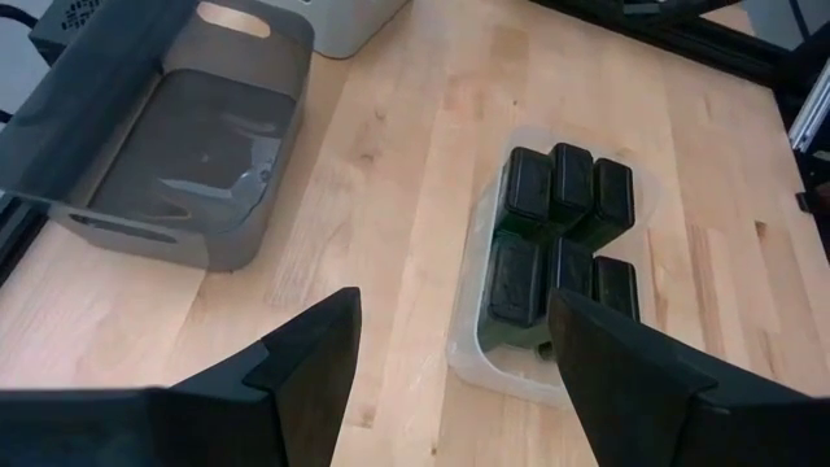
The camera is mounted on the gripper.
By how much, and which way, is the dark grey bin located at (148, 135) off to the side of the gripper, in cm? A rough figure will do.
23 cm left, approximately.
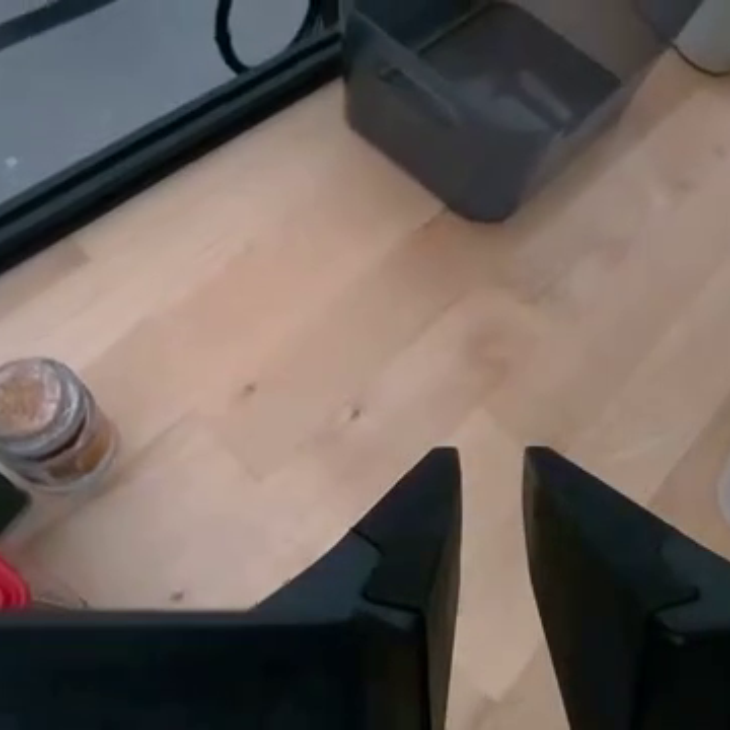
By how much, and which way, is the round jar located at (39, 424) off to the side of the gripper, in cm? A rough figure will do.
15 cm left, approximately.
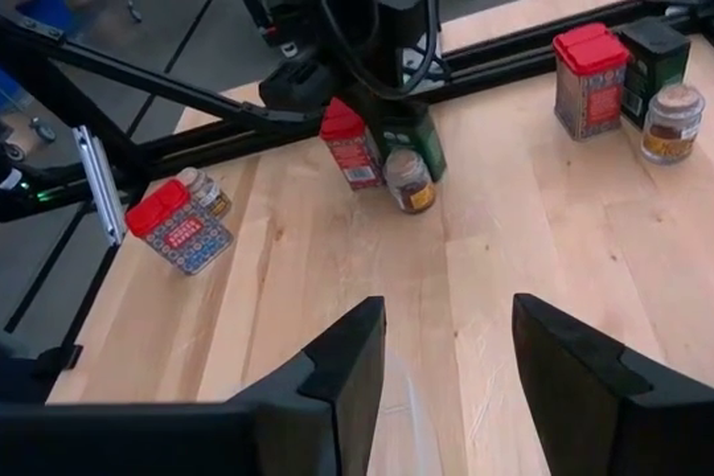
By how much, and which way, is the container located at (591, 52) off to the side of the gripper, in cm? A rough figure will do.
15 cm right, approximately.
